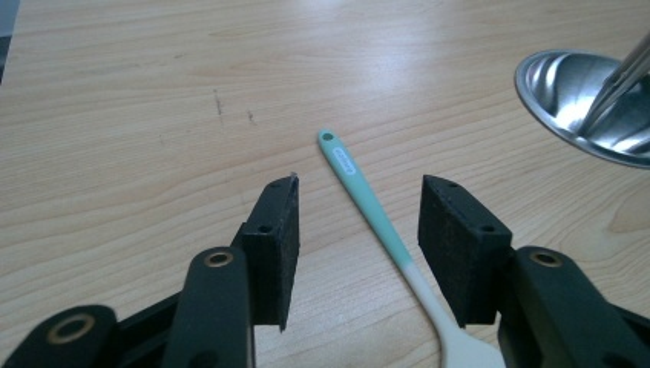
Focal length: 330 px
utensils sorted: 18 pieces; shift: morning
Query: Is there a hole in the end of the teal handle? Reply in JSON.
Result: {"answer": "yes"}
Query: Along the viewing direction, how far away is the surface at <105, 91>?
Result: Depth: 257 millimetres.
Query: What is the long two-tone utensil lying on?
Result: A light wooden surface
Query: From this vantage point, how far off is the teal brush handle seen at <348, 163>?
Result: Roughly 216 millimetres from the viewpoint.
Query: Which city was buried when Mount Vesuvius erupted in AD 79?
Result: Pompeii was buried by the eruption of Mount Vesuvius in AD 79.
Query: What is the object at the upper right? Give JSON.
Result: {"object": "shiny round metal piece with a metal rod"}
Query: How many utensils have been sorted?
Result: 18 pieces have been sorted.
